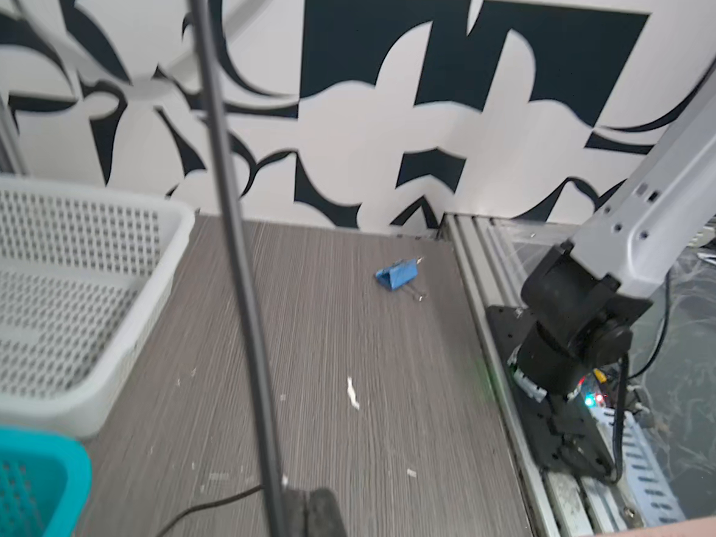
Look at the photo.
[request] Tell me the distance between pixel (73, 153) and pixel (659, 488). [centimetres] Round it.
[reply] About 85 cm, straight-line.
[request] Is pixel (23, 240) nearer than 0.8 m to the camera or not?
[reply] yes
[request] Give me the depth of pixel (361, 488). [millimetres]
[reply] Around 353 mm.
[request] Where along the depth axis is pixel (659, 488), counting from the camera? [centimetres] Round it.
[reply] 41 cm or so.
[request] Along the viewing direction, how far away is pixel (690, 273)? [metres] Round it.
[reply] Depth: 0.71 m.
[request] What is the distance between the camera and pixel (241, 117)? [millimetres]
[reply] Roughly 604 mm.
